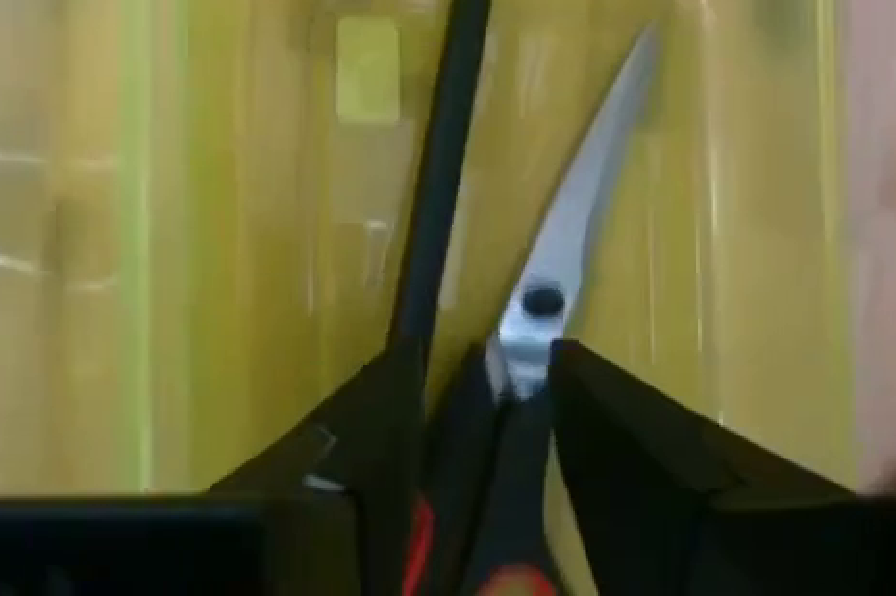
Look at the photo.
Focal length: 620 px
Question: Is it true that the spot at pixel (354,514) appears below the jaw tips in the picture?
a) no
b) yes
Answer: b

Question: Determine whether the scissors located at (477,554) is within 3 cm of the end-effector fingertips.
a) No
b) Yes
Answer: a

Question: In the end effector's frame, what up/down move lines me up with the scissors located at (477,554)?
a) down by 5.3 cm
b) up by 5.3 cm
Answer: a

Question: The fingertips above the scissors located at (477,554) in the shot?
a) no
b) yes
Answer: b

